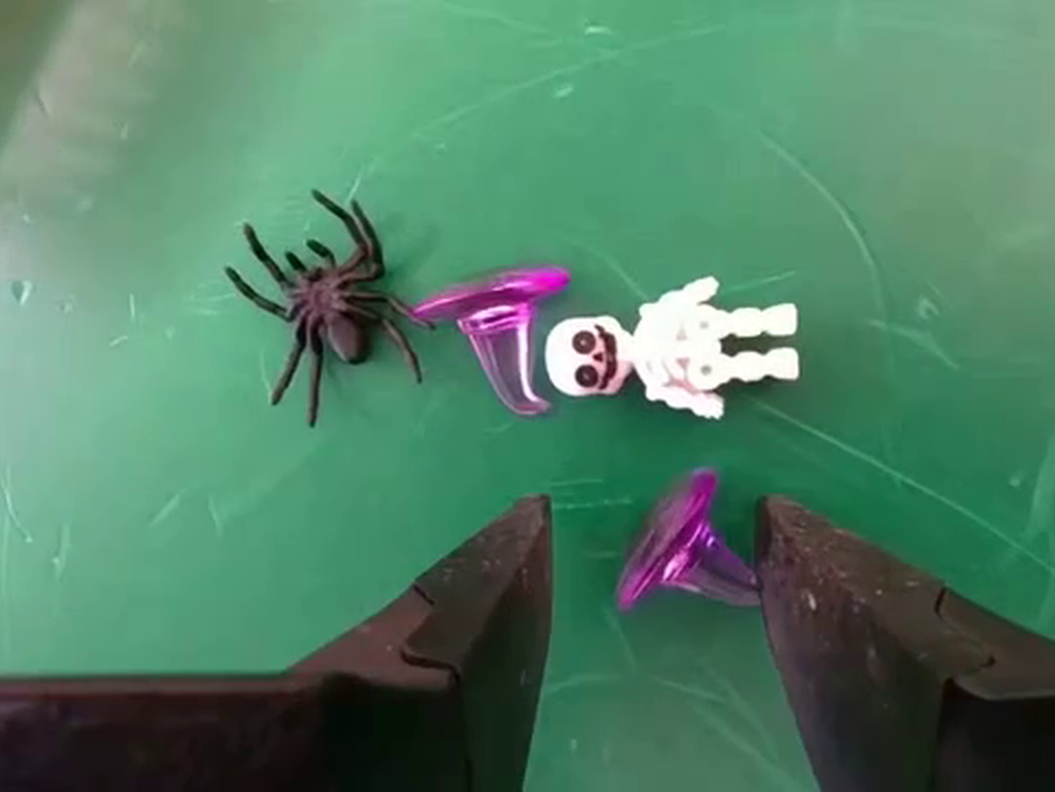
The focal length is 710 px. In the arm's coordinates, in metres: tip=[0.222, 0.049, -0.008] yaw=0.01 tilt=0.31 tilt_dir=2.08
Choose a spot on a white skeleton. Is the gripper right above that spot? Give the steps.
White skeleton: at (669, 353)
Where the gripper would land: (656, 527)
Offset right in the picture ~ 0.002 m
Offset up in the picture ~ 0.027 m
Picture right, in the arm's axes = (cos(yaw), sin(yaw)) = (cos(0.01), sin(0.01)) = (1.000, 0.010)
Picture up, in the arm's axes = (-sin(yaw), cos(yaw)) = (-0.010, 1.000)
Move = offset right * picture right + offset up * picture up = 0.002 * (1.000, 0.010) + 0.027 * (-0.010, 1.000) = (0.002, 0.027) m
New position = tip + move = (0.222, 0.049) + (0.002, 0.027) = (0.224, 0.076) m
Length of the move = sqrt(0.002**2 + 0.027**2) = 0.027 m
Lined up (within 0.02 m)? 0.027 >= 0.02, so no
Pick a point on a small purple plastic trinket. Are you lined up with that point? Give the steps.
Small purple plastic trinket: at (684, 559)
Where the gripper would land: (656, 527)
Offset right in the picture ~ 0.004 m
Offset up in the picture ~ -0.005 m
Picture right, in the arm's axes = (cos(yaw), sin(yaw)) = (cos(0.01), sin(0.01)) = (1.000, 0.010)
Picture up, in the arm's axes = (-sin(yaw), cos(yaw)) = (-0.010, 1.000)
Move = offset right * picture right + offset up * picture up = 0.004 * (1.000, 0.010) + (-0.005) * (-0.010, 1.000) = (0.004, -0.005) m
New position = tip + move = (0.222, 0.049) + (0.004, -0.005) = (0.226, 0.044) m
Length of the move = sqrt(0.004**2 + (-0.005)**2) = 0.006 m
Lined up (within 0.02 m)? 0.006 < 0.02, so yes
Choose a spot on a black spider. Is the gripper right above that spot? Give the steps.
Black spider: at (332, 317)
Where the gripper would land: (656, 527)
Offset right in the picture ~ -0.052 m
Offset up in the picture ~ 0.033 m
Picture right, in the arm's axes = (cos(yaw), sin(yaw)) = (cos(0.01), sin(0.01)) = (1.000, 0.010)
Picture up, in the arm's axes = (-sin(yaw), cos(yaw)) = (-0.010, 1.000)
Move = offset right * picture right + offset up * picture up = -0.052 * (1.000, 0.010) + 0.033 * (-0.010, 1.000) = (-0.052, 0.032) m
New position = tip + move = (0.222, 0.049) + (-0.052, 0.032) = (0.170, 0.081) m
Length of the move = sqrt((-0.052)**2 + 0.032**2) = 0.061 m
Lined up (within 0.02 m)? 0.061 >= 0.02, so no
